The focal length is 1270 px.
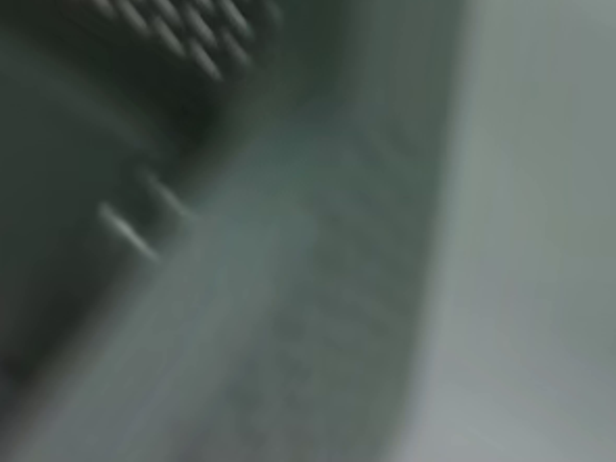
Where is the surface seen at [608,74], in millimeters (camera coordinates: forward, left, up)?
(326, -78, 41)

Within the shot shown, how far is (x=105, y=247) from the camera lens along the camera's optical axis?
29.5 cm

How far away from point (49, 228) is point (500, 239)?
0.104m

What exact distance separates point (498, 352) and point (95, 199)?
10.0 centimetres

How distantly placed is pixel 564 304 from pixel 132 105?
11.4 centimetres

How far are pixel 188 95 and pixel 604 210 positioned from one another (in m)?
0.103

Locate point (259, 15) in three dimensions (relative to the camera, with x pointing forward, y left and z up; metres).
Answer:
(0.263, 0.010, 0.044)

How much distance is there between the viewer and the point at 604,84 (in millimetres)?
324

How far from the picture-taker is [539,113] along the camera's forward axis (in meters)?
0.319

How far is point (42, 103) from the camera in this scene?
316 millimetres

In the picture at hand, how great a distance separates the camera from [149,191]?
0.302m

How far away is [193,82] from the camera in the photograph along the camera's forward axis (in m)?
0.295

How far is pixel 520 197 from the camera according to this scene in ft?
1.001

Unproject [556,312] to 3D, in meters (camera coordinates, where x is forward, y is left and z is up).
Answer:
(0.288, -0.057, -0.019)

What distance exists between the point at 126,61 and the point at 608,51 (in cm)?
12.5

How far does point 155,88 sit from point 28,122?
3.3 cm

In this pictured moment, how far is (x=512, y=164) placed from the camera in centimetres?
31.1

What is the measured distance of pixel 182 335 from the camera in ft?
0.359
